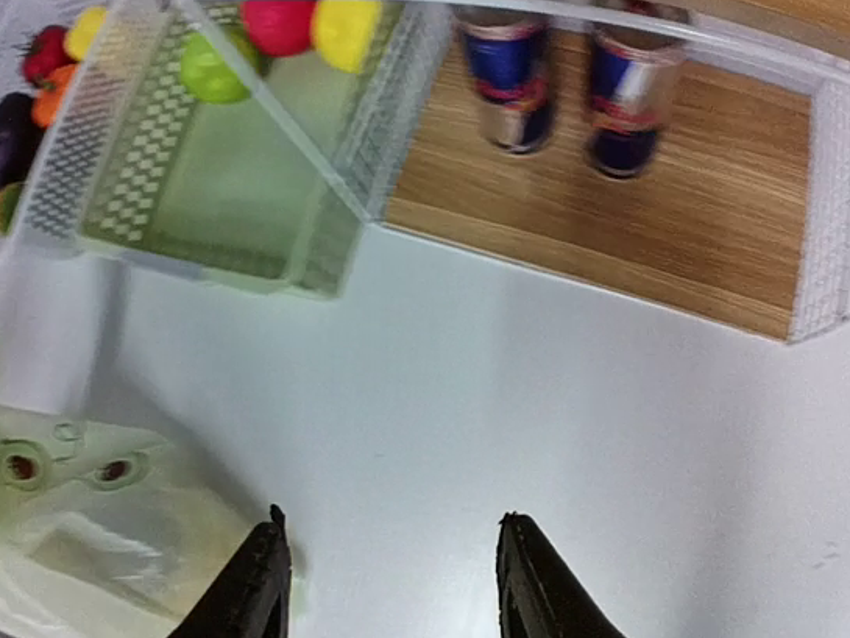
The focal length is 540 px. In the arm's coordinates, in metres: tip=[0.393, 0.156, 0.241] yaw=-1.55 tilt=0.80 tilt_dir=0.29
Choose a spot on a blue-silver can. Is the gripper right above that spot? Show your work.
Blue-silver can: at (504, 42)
Where the gripper would land: (498, 465)
Gap right in the picture: about 0.031 m
Gap up in the picture: about 0.202 m
Picture right, in the arm's axes = (cos(yaw), sin(yaw)) = (cos(-1.55), sin(-1.55)) = (0.021, -1.000)
Picture up, in the arm's axes = (-sin(yaw), cos(yaw)) = (1.000, 0.021)
Move = gap right * picture right + gap up * picture up = 0.031 * (0.021, -1.000) + 0.202 * (1.000, 0.021) = (0.203, -0.027) m
New position = tip + move = (0.393, 0.156) + (0.203, -0.027) = (0.596, 0.129) m
Length of the move = sqrt(0.203^2 + (-0.027)^2) = 0.205 m
Lined up (within 0.02 m)? 0.205 >= 0.02, so no
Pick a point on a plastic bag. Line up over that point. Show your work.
Plastic bag: at (78, 534)
Where the gripper would land: (498, 465)
Gap right in the picture: about -0.237 m
Gap up in the picture: about -0.048 m
Picture right, in the arm's axes = (cos(yaw), sin(yaw)) = (cos(-1.55), sin(-1.55)) = (0.021, -1.000)
Picture up, in the arm's axes = (-sin(yaw), cos(yaw)) = (1.000, 0.021)
Move = gap right * picture right + gap up * picture up = -0.237 * (0.021, -1.000) + (-0.048) * (1.000, 0.021) = (-0.053, 0.236) m
New position = tip + move = (0.393, 0.156) + (-0.053, 0.236) = (0.340, 0.392) m
Length of the move = sqrt((-0.053)^2 + 0.236^2) = 0.242 m
Lined up before moving (within 0.02 m)? 0.242 >= 0.02, so no
